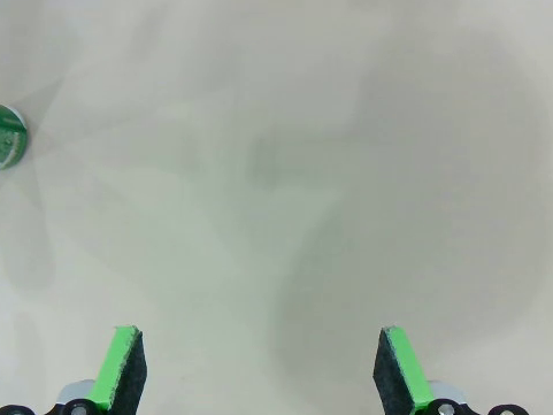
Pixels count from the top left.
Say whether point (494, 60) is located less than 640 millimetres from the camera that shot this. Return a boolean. True
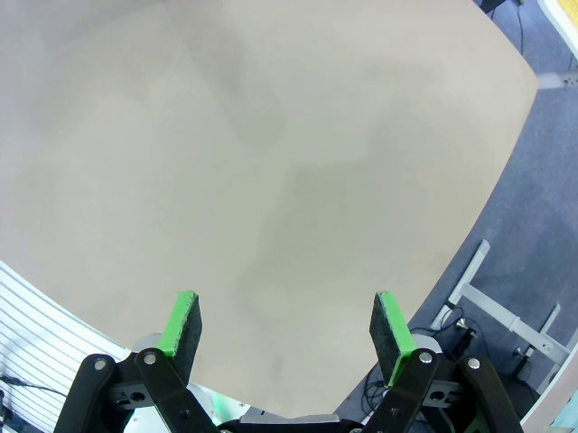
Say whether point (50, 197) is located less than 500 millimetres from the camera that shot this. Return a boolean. True
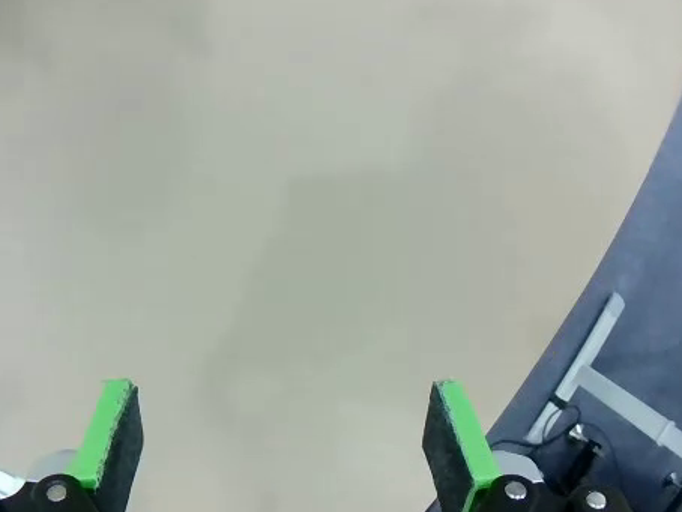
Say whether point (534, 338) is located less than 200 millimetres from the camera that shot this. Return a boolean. False
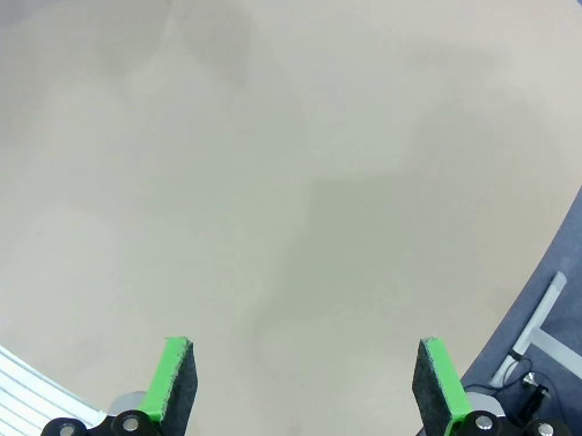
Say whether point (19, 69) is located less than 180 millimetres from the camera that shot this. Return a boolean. False
